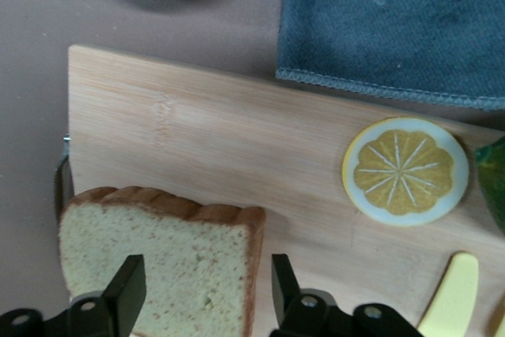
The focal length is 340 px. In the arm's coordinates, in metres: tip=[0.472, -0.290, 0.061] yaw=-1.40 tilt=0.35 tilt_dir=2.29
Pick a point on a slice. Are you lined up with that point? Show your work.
Slice: at (200, 250)
Where the gripper would land: (227, 232)
Error right in the picture ≈ -0.019 m
Error up in the picture ≈ -0.015 m
Picture right, in the arm's axes = (cos(yaw), sin(yaw)) = (cos(-1.40), sin(-1.40)) = (0.170, -0.985)
Picture up, in the arm's axes = (-sin(yaw), cos(yaw)) = (0.985, 0.170)
Move = error right · picture right + error up · picture up = -0.019 · (0.170, -0.985) + (-0.015) · (0.985, 0.170) = (-0.018, 0.016) m
Target = tip + move = (0.472, -0.290) + (-0.018, 0.016) = (0.454, -0.274) m
Distance to move = √((-0.018)² + 0.016²) = 0.024 m
Lined up (within 0.02 m)? 0.024 ≥ 0.02, so no
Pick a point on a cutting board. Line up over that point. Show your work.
Cutting board: at (207, 135)
Where the gripper would land: (227, 232)
Error right in the picture ≈ -0.017 m
Error up in the picture ≈ 0.053 m
Picture right, in the arm's axes = (cos(yaw), sin(yaw)) = (cos(-1.40), sin(-1.40)) = (0.170, -0.985)
Picture up, in the arm's axes = (-sin(yaw), cos(yaw)) = (0.985, 0.170)
Move = error right · picture right + error up · picture up = -0.017 · (0.170, -0.985) + 0.053 · (0.985, 0.170) = (0.049, 0.026) m
Target = tip + move = (0.472, -0.290) + (0.049, 0.026) = (0.521, -0.264) m
Distance to move = √(0.049² + 0.026²) = 0.055 m
Lined up already (within 0.02 m)? 0.055 ≥ 0.02, so no
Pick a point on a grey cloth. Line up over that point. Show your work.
Grey cloth: at (390, 17)
Where the gripper would land: (227, 232)
Error right in the picture ≈ 0.076 m
Error up in the picture ≈ 0.116 m
Picture right, in the arm's axes = (cos(yaw), sin(yaw)) = (cos(-1.40), sin(-1.40)) = (0.170, -0.985)
Picture up, in the arm's axes = (-sin(yaw), cos(yaw)) = (0.985, 0.170)
Move = error right · picture right + error up · picture up = 0.076 · (0.170, -0.985) + 0.116 · (0.985, 0.170) = (0.127, -0.055) m
Target = tip + move = (0.472, -0.290) + (0.127, -0.055) = (0.599, -0.345) m
Distance to move = √(0.127² + (-0.055)²) = 0.138 m
Lined up already (within 0.02 m)? 0.138 ≥ 0.02, so no
